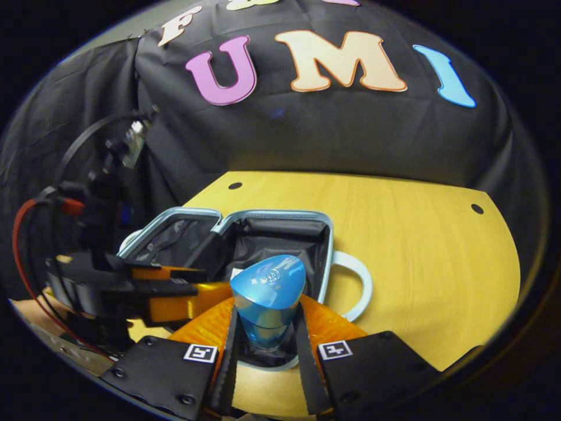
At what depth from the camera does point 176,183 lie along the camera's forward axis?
2.857 ft

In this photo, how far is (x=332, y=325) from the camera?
9.0 cm

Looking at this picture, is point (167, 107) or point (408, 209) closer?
point (408, 209)

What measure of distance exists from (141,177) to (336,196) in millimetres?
914

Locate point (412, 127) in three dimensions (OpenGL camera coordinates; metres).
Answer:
(0.432, 0.304, -0.435)

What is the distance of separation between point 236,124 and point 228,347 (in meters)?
0.730

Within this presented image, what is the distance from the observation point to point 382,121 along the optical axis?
18.41 inches

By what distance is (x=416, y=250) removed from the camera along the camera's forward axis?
0.323 metres

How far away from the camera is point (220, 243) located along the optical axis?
0.363 meters

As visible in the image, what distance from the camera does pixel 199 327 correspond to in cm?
8.4

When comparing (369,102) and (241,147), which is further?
(241,147)

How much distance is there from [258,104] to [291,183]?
34.5 cm

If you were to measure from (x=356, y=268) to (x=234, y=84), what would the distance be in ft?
2.344

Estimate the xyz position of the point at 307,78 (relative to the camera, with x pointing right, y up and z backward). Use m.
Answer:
(0.095, 0.467, -0.442)

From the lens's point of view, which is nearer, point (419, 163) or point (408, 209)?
point (408, 209)

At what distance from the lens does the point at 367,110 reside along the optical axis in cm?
46.2

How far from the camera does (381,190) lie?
0.543 m

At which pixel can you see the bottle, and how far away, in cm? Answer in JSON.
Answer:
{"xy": [266, 300], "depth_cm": 8.2}
